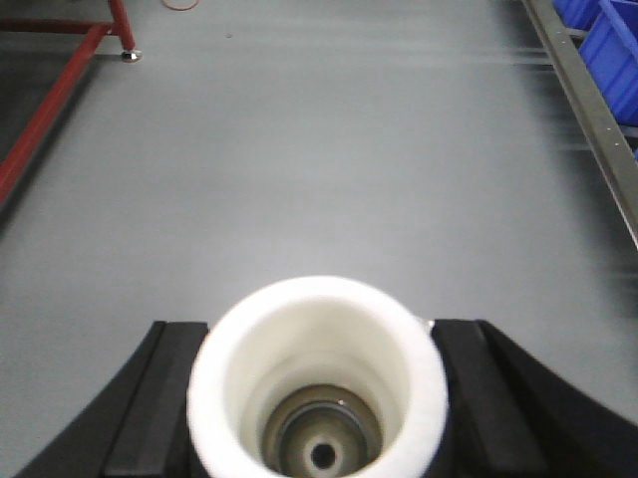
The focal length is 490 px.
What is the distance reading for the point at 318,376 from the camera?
0.12 meters

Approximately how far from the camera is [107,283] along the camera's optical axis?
1351mm

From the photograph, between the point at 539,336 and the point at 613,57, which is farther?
the point at 613,57

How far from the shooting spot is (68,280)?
1.36 metres

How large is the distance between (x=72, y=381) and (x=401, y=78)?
5.136 ft

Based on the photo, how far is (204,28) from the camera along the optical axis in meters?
2.22

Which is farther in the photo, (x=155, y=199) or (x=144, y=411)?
(x=155, y=199)

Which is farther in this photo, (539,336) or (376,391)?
(539,336)

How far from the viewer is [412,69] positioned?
2057 millimetres

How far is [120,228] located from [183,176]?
266 mm

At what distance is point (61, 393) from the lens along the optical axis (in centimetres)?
120.3

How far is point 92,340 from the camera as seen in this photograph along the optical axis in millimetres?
1258

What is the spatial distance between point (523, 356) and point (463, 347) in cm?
1.2

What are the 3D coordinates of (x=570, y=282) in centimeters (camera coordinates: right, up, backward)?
(71.6, -17.0, -141.1)

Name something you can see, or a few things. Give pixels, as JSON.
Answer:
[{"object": "shelf rail", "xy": [588, 111]}]

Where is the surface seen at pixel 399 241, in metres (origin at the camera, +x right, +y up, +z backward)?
(0.240, -0.056, -1.465)

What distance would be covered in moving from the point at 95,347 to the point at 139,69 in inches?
50.26

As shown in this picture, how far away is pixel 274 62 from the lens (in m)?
2.06
